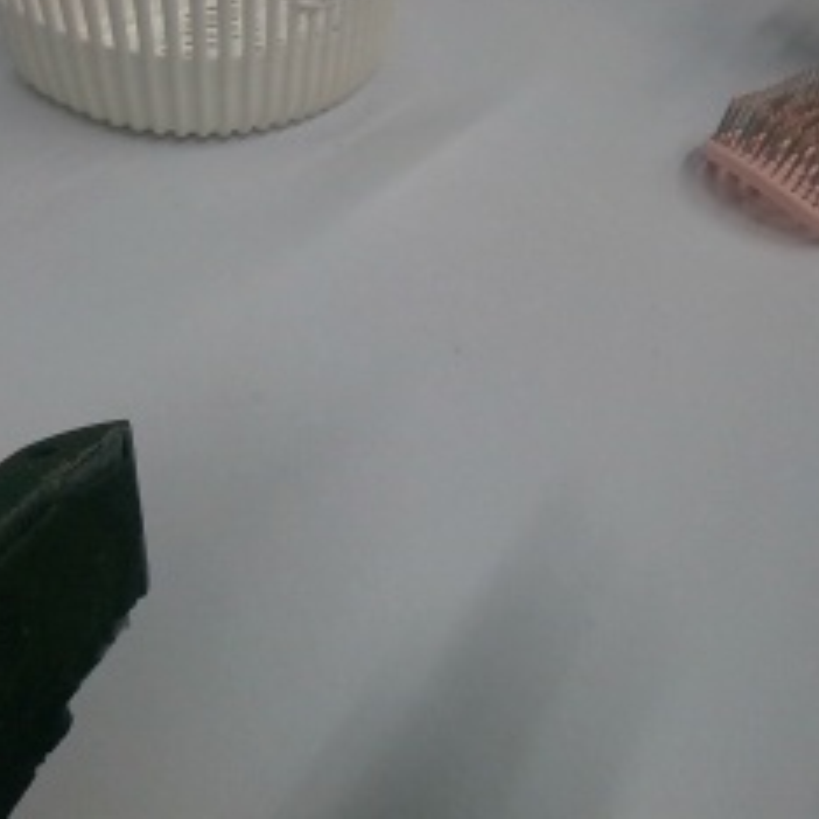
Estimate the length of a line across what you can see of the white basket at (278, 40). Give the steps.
Actual size: about 12.7 cm
Opposite edges: (15, 57), (379, 57)
Size in pixels = 379 - 15 = 364 px
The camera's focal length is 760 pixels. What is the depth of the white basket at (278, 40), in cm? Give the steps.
Distance = focal length * actual size / size in pixels = 760 * 12.7 / 364 = 26.5 cm
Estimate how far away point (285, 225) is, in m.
0.247
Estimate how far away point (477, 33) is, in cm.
36.3
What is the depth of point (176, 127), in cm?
25.7
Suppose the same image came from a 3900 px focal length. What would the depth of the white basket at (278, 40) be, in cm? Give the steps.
Distance = focal length * actual size / size in pixels = 3900 * 12.7 / 364 = 136.1 cm
